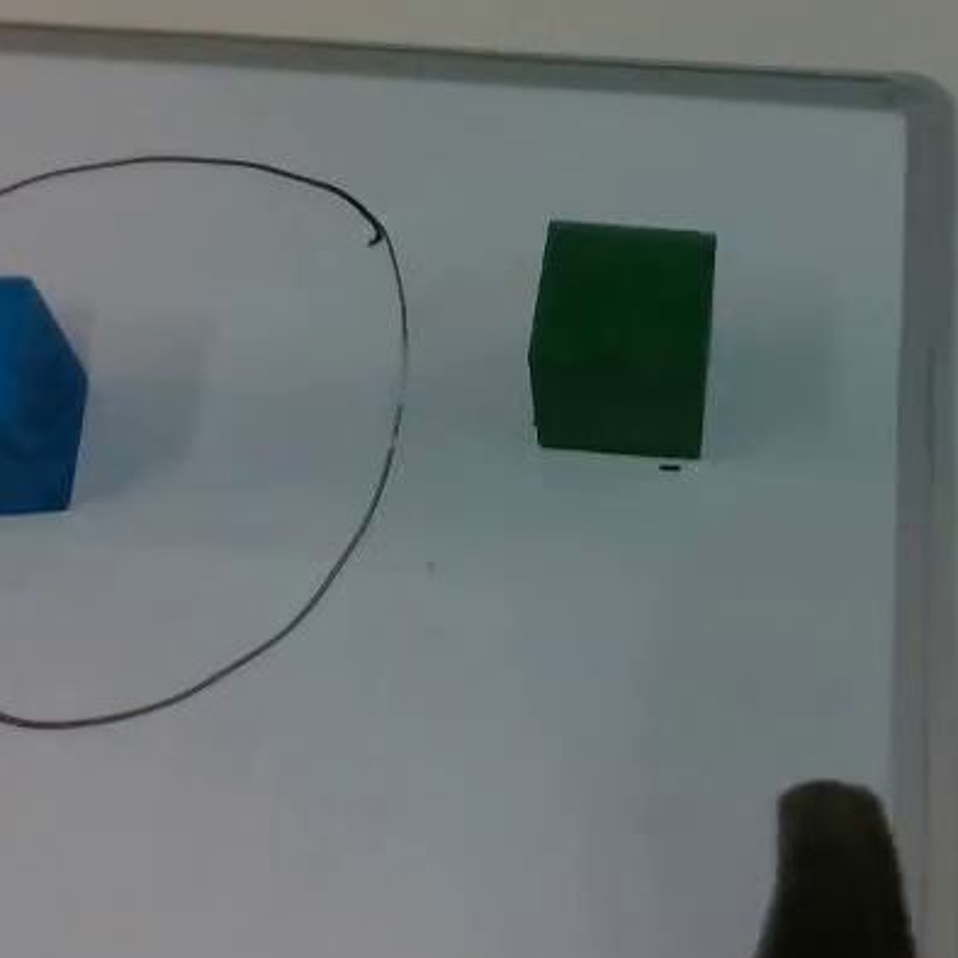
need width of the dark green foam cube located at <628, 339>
2.0 inches
